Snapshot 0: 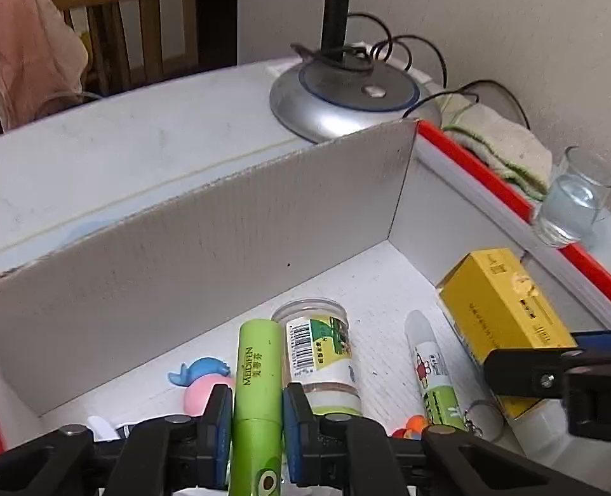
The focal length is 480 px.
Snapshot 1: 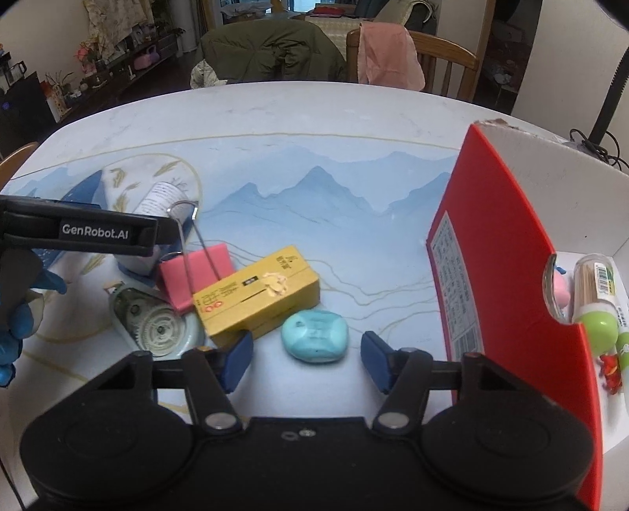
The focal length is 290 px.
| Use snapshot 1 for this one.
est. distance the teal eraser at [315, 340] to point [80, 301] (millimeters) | 204 |
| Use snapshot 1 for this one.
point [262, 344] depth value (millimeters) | 178 |
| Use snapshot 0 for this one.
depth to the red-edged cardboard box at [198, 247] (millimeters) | 240 |
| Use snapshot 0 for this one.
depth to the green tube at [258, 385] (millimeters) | 142 |
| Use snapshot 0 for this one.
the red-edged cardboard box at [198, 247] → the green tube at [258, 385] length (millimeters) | 114 |
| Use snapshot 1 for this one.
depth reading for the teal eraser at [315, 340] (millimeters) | 159 |
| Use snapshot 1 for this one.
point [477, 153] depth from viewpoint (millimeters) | 130 |
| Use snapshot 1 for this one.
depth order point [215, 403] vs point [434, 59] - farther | point [434, 59] |
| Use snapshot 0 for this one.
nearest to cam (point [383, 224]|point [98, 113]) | point [383, 224] |
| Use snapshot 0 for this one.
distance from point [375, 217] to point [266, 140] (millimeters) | 165 |
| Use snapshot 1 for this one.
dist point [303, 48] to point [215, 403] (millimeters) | 1108 |
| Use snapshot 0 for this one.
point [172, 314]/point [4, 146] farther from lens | point [4, 146] |
